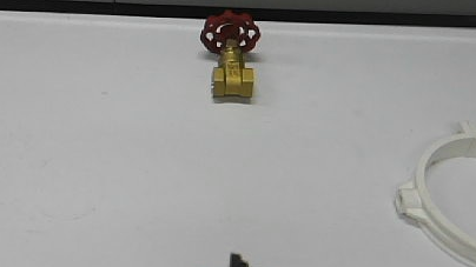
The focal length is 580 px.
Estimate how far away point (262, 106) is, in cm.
49.0
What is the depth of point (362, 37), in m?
0.57
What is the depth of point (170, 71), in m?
0.51
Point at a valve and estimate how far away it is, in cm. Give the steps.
Location: (230, 34)
Endpoints: (228, 95), (231, 11)
Apparent span = sqrt((231 - 228)^2 + (95 - 11)^2) = 84 px
True span: about 7.2 cm
Depth = focal length * true span / apparent span = 580 * 7.2 / 84 = 49.7 cm
